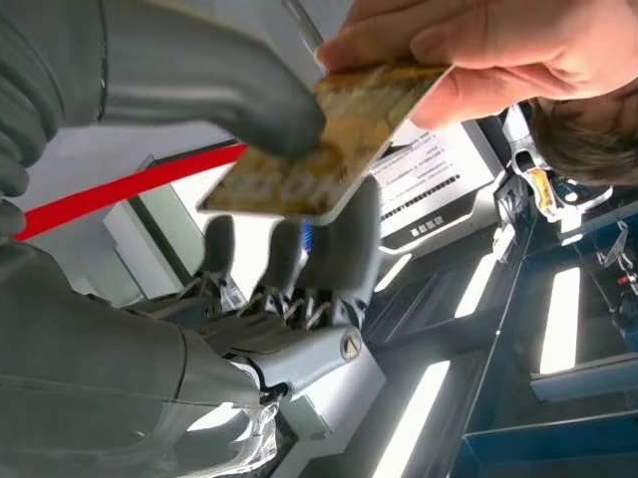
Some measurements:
In this image, which is closer: the surface at (281, 33) or the surface at (473, 159)?
[1] the surface at (281, 33)
[2] the surface at (473, 159)

1

which one closer to camera, the surface at (409, 193) or the surface at (613, 293)?
[1] the surface at (613, 293)
[2] the surface at (409, 193)

1

Length of the straight line joining the surface at (281, 33) and the surface at (473, 159)?
[1] 424 cm
[2] 691 cm

1

